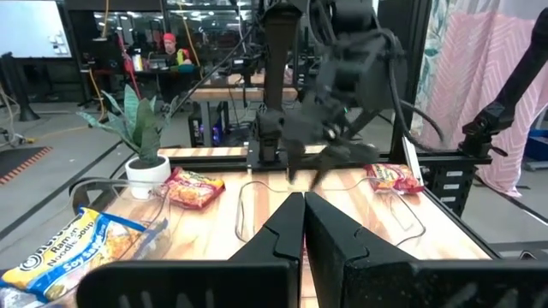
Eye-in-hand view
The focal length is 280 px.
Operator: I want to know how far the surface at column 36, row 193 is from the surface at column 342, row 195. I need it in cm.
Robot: 253.0 centimeters
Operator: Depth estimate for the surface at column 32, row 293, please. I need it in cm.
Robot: 30.1 centimeters
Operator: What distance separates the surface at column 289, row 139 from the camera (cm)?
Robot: 37.5 centimeters
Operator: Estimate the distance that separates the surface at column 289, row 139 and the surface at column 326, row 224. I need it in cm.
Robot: 30.2 centimeters
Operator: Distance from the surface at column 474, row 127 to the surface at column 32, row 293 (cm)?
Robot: 104.3 centimeters
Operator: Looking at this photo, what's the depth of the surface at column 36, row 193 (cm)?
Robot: 215.5 centimeters
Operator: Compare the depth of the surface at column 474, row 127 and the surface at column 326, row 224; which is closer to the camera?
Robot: the surface at column 326, row 224
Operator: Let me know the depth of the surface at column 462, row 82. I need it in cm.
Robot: 338.7 centimeters
